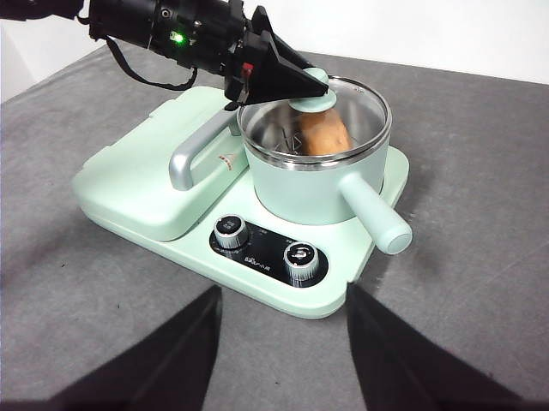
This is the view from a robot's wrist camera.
how far apart the spot at pixel [319, 378] and the steamer at [300, 188] 17.5 cm
Camera distance of the potato at [324, 132]? 39.5 cm
what's the real distance the lid at [361, 106] to the potato at [324, 132] 5.6 cm
How far away from the viewer does the spot at pixel [465, 351] sit? 35.5 cm
What is the direct line distance between the spot at pixel [384, 257] and the spot at pixel [496, 262]? 11.5 cm
How far back from the lens is the lid at [361, 106]? 41.5 cm
